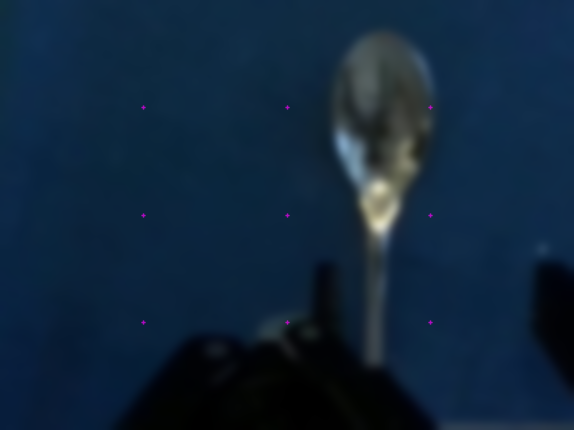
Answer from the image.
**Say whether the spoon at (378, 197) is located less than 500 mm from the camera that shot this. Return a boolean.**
True

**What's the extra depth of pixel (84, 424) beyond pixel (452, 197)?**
Approx. 46 mm

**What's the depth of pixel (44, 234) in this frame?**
Approx. 239 mm

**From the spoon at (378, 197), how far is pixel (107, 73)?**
Approx. 110 mm

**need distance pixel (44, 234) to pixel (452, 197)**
Approx. 157 mm

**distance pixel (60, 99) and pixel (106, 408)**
Approx. 123 mm

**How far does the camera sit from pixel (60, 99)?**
Approx. 229 mm

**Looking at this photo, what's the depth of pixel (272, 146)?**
Approx. 214 mm

